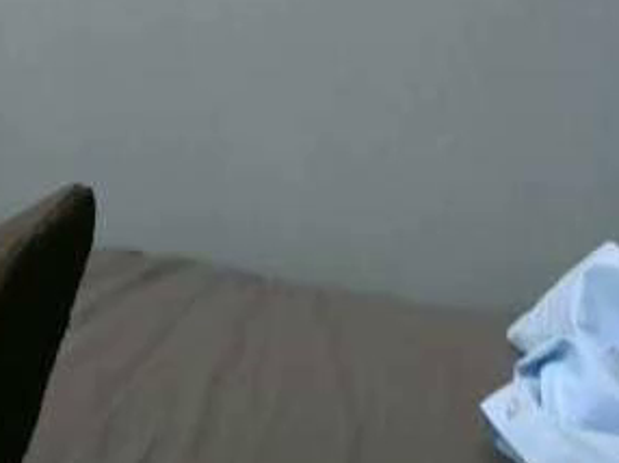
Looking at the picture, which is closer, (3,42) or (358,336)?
(358,336)

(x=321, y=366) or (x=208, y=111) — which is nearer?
(x=321, y=366)

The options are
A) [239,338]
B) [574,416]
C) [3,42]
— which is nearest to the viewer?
[574,416]

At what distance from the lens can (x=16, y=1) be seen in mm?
831

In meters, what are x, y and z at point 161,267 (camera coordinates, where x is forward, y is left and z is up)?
(0.738, 0.155, -0.028)

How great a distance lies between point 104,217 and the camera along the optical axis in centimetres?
85.0

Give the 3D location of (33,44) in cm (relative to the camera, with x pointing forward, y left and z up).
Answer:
(83.3, 32.8, 16.7)

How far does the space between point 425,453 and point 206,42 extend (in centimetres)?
43.1

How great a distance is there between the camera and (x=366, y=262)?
2.503ft

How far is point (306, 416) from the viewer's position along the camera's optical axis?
539 millimetres

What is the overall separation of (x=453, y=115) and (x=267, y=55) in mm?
204

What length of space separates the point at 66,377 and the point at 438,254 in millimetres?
381

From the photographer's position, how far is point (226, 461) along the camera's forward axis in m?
0.49

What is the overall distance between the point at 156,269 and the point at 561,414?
423mm

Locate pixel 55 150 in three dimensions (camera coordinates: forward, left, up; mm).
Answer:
(849, 307, 73)

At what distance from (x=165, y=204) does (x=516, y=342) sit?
416mm

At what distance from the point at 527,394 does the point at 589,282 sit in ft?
0.41

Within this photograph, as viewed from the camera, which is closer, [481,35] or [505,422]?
[505,422]

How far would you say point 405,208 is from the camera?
74.3cm

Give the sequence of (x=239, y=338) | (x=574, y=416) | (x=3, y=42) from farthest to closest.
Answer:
(x=3, y=42) → (x=239, y=338) → (x=574, y=416)

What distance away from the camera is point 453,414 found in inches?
21.27

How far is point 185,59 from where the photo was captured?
0.78 meters

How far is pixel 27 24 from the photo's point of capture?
83.2 centimetres
